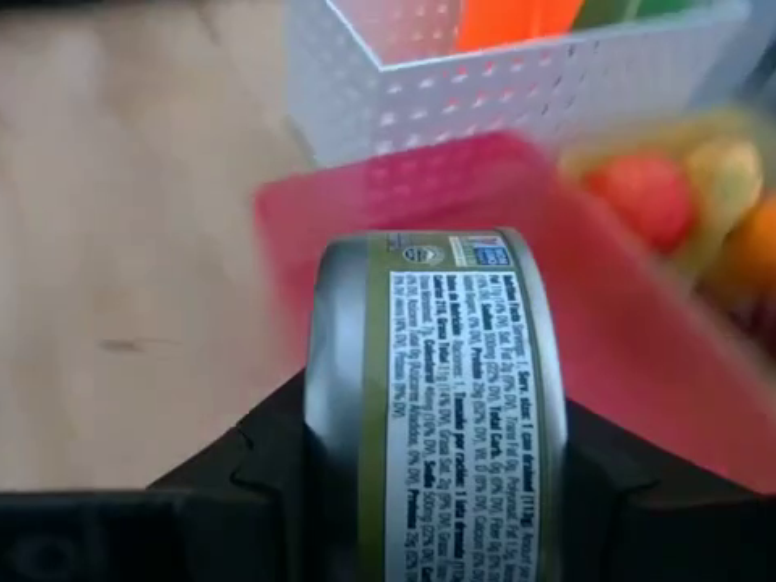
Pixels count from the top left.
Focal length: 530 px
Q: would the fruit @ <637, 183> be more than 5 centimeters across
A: yep
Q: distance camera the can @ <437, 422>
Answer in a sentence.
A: The distance between the lens and the can @ <437, 422> is 7.2 centimeters.
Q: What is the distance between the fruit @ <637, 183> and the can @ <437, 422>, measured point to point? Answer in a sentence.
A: From the fruit @ <637, 183> to the can @ <437, 422> it is 29.6 centimeters.
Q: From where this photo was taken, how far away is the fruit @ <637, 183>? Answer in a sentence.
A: The camera is separated from the fruit @ <637, 183> by 30.9 centimeters.
